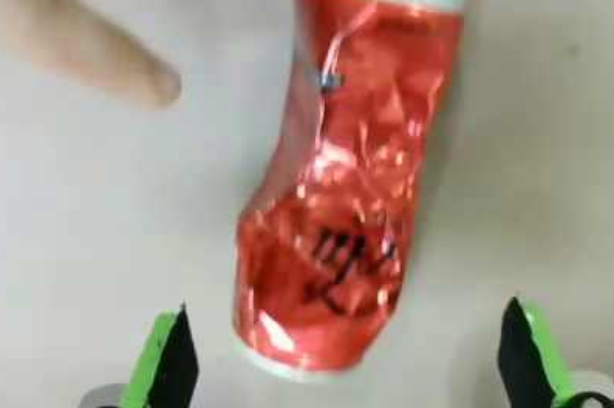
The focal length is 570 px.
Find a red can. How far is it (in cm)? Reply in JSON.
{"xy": [348, 176], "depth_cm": 15.6}
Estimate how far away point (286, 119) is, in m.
0.167
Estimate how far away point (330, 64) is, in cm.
14.4
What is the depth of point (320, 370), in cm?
17.7
